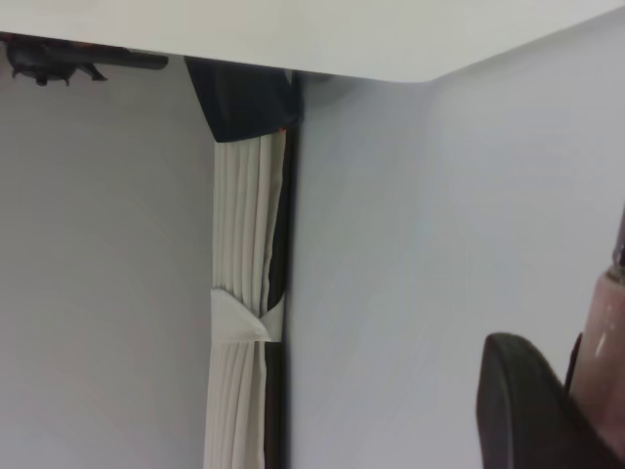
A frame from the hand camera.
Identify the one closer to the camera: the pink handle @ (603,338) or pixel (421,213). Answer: The pink handle @ (603,338)
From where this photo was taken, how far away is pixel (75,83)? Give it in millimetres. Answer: 1234 millimetres
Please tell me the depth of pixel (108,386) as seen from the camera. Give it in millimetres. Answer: 1222 millimetres
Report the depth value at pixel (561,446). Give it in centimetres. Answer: 8.4 centimetres
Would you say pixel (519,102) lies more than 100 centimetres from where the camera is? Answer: No
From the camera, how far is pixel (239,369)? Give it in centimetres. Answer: 114.7 centimetres
